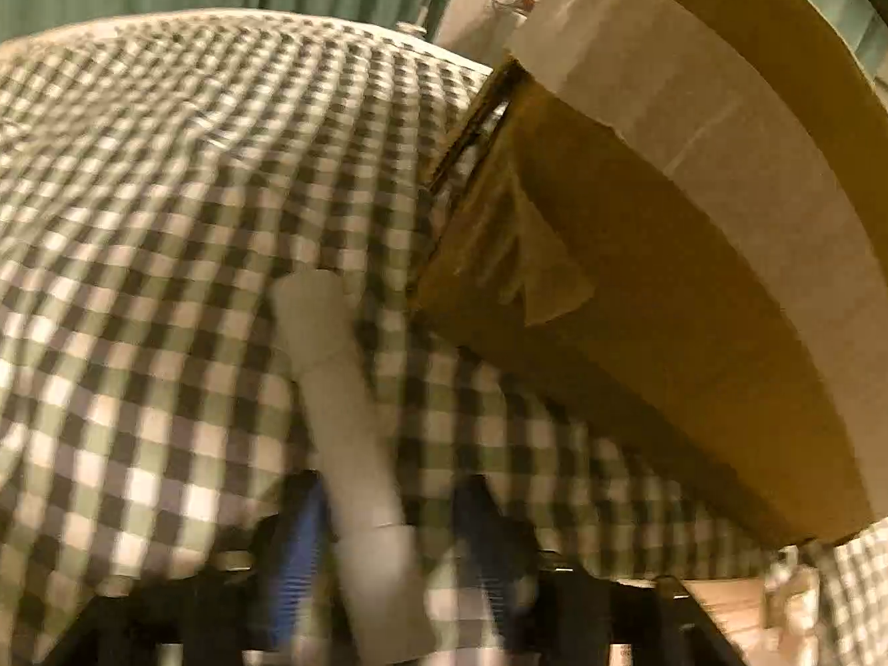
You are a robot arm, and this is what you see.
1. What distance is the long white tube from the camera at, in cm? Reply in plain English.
The range from the camera to the long white tube is 9.4 centimetres.
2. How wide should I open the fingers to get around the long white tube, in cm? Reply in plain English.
The real-world width of the long white tube is close to 1.9 centimetres.
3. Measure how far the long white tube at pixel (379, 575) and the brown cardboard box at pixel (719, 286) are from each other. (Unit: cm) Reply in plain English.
The distance from the long white tube at pixel (379, 575) to the brown cardboard box at pixel (719, 286) is 10.3 centimetres.
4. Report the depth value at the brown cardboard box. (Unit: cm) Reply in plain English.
The camera is separated from the brown cardboard box by 6.3 centimetres.
